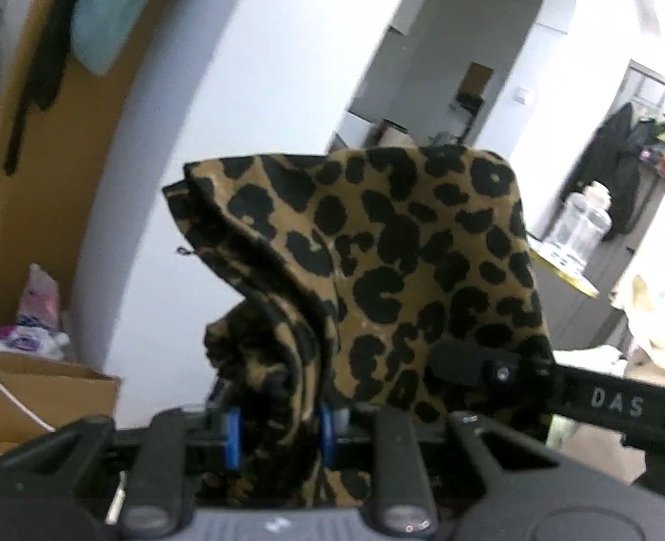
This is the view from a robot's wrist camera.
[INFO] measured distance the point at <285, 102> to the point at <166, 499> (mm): 471
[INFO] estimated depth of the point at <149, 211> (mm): 520
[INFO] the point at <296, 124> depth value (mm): 493
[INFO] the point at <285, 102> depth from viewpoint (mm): 471
